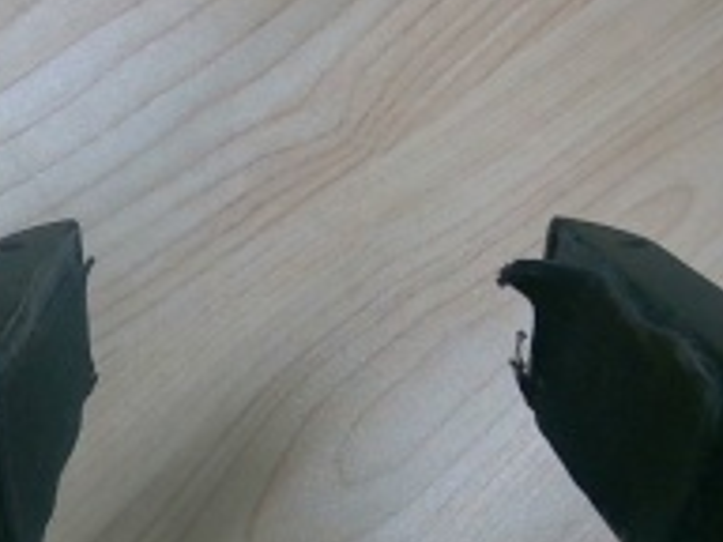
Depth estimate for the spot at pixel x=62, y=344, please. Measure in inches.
3.6 inches
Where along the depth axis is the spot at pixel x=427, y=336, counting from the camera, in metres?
0.164 metres
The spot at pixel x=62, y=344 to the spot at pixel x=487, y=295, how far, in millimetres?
100 millimetres
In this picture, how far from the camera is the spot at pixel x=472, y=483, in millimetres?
158 millimetres
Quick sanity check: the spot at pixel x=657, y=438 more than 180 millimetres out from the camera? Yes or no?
no
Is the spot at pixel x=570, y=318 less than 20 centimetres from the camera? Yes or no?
yes
